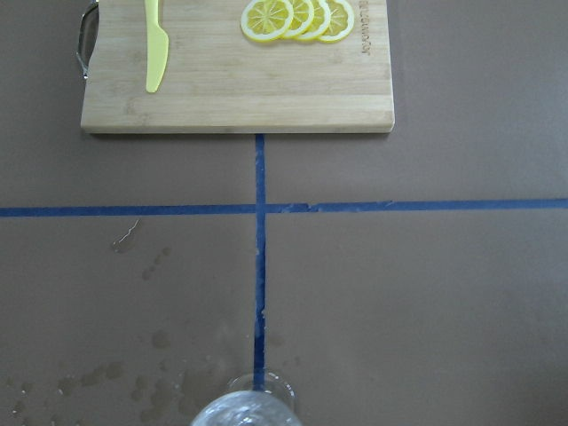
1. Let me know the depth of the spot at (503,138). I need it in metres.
Around 0.444 m.
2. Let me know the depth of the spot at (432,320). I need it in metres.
Around 0.396 m.
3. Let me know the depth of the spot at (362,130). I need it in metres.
Around 0.435 m.
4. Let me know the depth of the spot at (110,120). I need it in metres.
Around 0.429 m.
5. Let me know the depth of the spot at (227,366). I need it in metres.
Around 0.385 m.
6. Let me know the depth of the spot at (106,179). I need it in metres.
Around 0.431 m.
